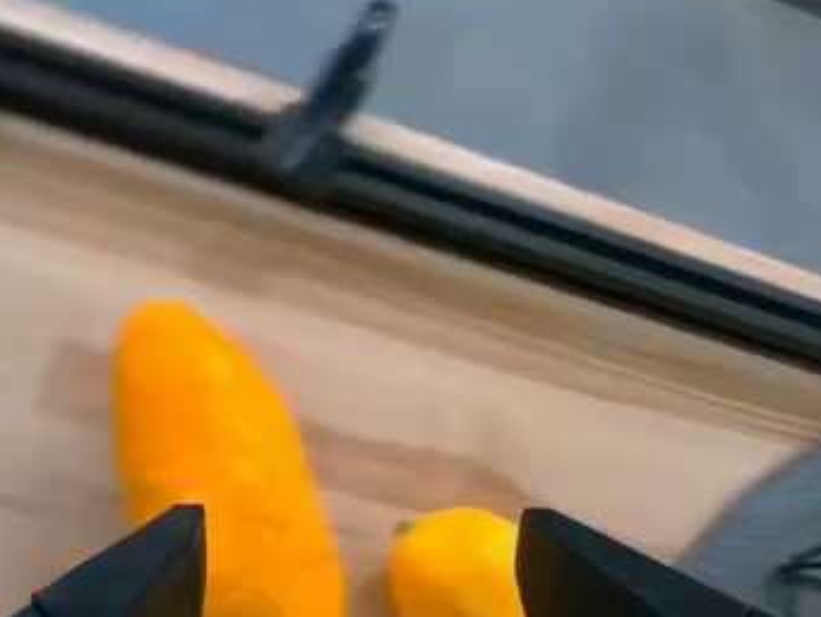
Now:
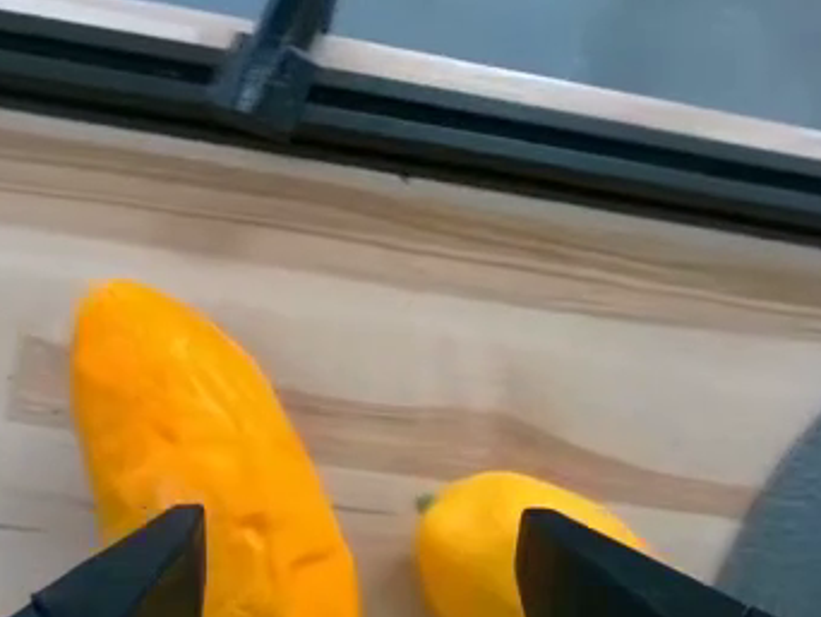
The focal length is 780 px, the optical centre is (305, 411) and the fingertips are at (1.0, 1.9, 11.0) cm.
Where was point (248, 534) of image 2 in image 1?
[265, 531]
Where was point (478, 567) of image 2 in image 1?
[448, 586]
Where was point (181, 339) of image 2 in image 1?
[217, 361]
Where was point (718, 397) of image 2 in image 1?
[656, 469]
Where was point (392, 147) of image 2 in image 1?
[408, 219]
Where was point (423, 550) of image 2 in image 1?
[397, 569]
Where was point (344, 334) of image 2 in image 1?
[347, 374]
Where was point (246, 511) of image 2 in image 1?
[264, 513]
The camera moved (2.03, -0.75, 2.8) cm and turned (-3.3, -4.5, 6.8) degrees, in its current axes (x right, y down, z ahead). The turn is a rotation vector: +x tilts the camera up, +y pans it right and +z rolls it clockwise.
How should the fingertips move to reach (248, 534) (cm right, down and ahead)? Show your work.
In image 1: (265, 531)
Lens distortion: small
With the camera's turn undone = (265, 531) rotated by (3.3, 4.5, -6.8) degrees = (338, 486)
Shift in x = 338 − 248 = 90 px
Pixels from centre = 338 − 305 = 33 px
Depth = (focal length × move right − pixels from centre × move ahead) ÷ shift = (780 × 2.03 − 33 × 2.8) ÷ 90 = (1583.4 − 92.4) ÷ 90 = 1491 ÷ 90 = 16.6 cm
Right of the camera = (x − centre x) × depth ÷ focal length = (248 − 305) × 16.6 ÷ 780 = -1.2 cm
Down from the camera = (y − centre y) × depth ÷ focal length = (534 − 411) × 16.6 ÷ 780 = 2.6 cm
From the fingertips = (right, down, depth) − fingertips = (-1.2, 2.6, 16.6) − (1.0, 1.9, 11.0) = (-2.2, 0.7, 5.6) cm
Between the fingers? no
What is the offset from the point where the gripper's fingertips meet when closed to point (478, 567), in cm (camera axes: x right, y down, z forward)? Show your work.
In image 1: (448, 586)
Lens distortion: small
With the camera's turn undone = (448, 586) rotated by (3.3, 4.5, -6.8) degrees = (528, 520)
Shift in x = 528 − 478 = 50 px
Pixels from centre = 528 − 305 = 223 px
Depth = (focal length × move right − pixels from centre × move ahead) ÷ shift = (780 × 2.03 − 223 × 2.8) ÷ 50 = (1583.4 − 624.4) ÷ 50 = 959 ÷ 50 = 19.2 cm
Right of the camera = (x − centre x) × depth ÷ focal length = (478 − 305) × 19.2 ÷ 780 = 4.3 cm
Down from the camera = (y − centre y) × depth ÷ focal length = (567 − 411) × 19.2 ÷ 780 = 3.8 cm
From the fingertips = (right, down, depth) − fingertips = (4.3, 3.8, 19.2) − (1.0, 1.9, 11.0) = (3.3, 1.9, 8.2) cm
Between the fingers? no
